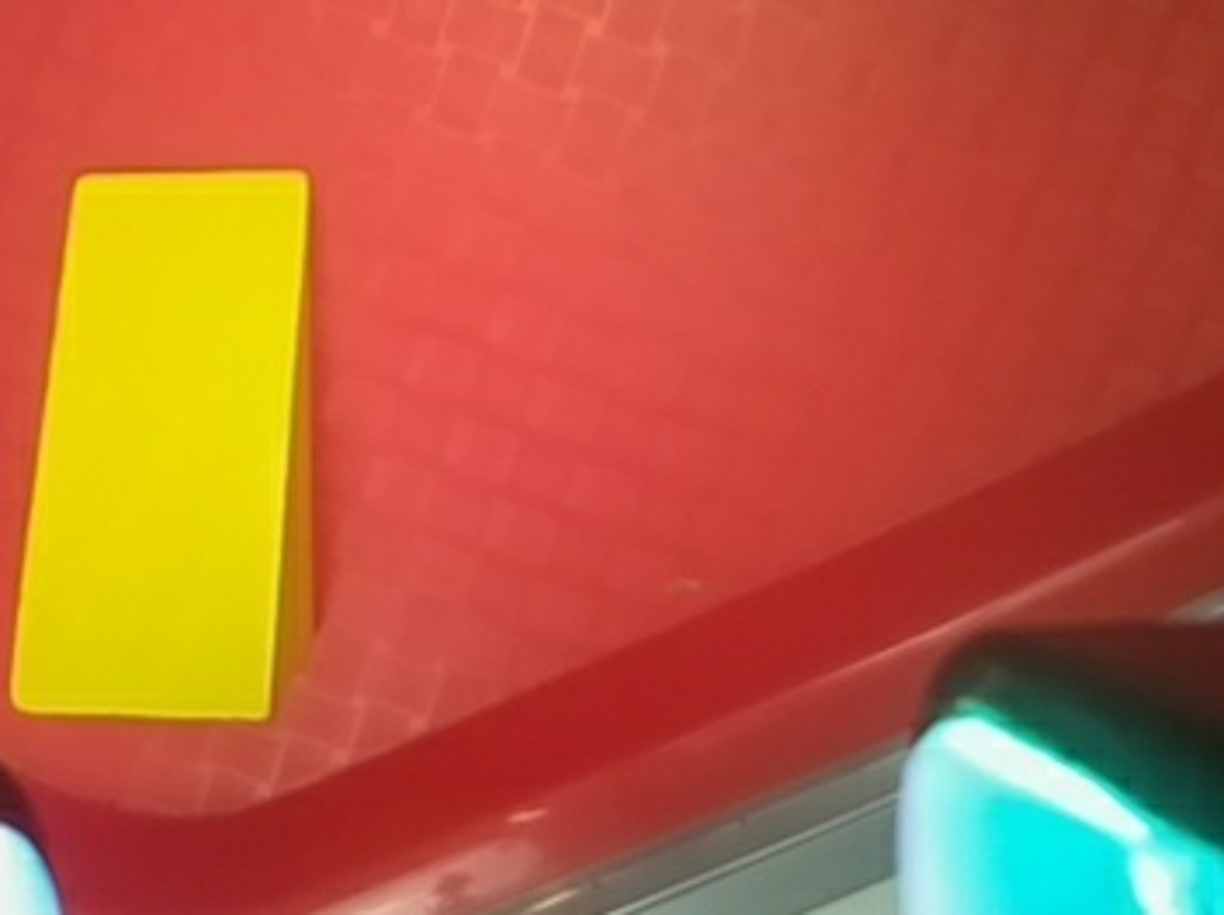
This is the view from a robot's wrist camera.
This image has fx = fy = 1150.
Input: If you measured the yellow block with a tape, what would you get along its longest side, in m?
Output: Roughly 0.070 metres.
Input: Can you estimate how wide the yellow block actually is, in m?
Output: Probably around 0.035 metres.
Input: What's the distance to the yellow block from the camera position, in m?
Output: That's 0.148 metres.
